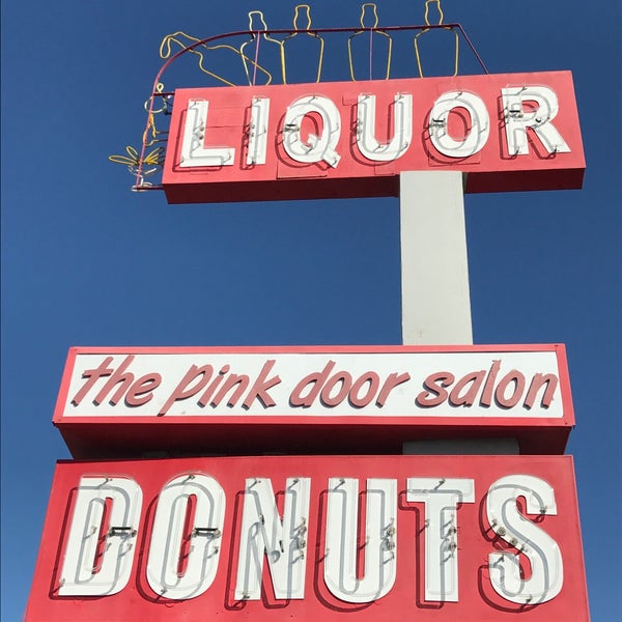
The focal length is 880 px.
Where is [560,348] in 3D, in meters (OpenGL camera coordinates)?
(2.73, -0.41, -9.68)

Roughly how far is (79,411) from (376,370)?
10.9 feet

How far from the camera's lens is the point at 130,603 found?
8844 mm

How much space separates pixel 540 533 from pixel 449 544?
909mm

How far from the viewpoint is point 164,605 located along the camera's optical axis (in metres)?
8.79

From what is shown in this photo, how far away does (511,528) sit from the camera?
8.80 metres

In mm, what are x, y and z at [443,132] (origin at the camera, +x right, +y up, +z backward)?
(1833, 2480, -12242)

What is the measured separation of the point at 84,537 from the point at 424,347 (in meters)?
4.17

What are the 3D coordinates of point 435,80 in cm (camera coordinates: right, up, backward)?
(180, 333, -1274)

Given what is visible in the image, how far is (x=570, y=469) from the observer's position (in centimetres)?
905

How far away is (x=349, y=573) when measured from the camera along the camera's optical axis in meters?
8.72

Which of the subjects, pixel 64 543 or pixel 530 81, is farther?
pixel 530 81

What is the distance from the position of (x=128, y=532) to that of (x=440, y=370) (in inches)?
147

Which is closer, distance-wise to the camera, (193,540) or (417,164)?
(193,540)

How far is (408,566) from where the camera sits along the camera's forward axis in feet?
28.6

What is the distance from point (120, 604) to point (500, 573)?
3.77 metres

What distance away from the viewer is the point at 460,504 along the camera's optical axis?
353 inches

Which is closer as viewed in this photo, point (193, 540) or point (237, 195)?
point (193, 540)

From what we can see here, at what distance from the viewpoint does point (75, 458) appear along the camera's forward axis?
10352 mm

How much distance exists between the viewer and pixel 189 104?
1312 centimetres

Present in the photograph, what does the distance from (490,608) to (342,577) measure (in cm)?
144
